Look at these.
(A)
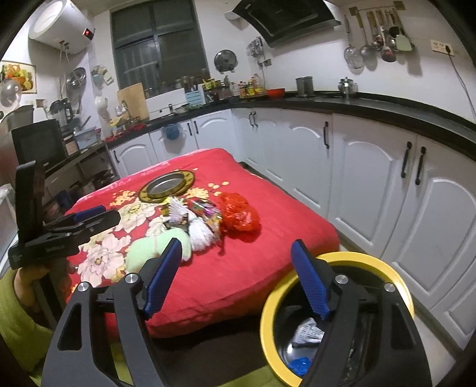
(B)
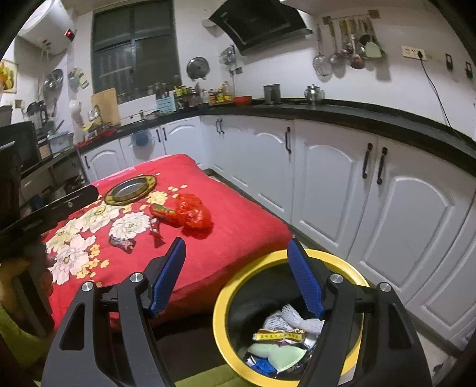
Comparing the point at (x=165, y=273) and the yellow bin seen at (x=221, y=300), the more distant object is the yellow bin seen at (x=221, y=300).
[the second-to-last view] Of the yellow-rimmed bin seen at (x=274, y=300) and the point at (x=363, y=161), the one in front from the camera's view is the yellow-rimmed bin seen at (x=274, y=300).
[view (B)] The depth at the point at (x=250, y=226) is 347 mm.
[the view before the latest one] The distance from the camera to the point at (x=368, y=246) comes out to 661 mm.
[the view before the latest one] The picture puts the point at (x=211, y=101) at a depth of 1950 mm.
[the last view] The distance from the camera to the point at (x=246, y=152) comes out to 1179 mm.
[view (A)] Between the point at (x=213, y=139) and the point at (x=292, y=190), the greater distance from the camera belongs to the point at (x=213, y=139).
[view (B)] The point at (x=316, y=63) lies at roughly 921 mm from the camera.
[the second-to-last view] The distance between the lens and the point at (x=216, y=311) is 232 mm.
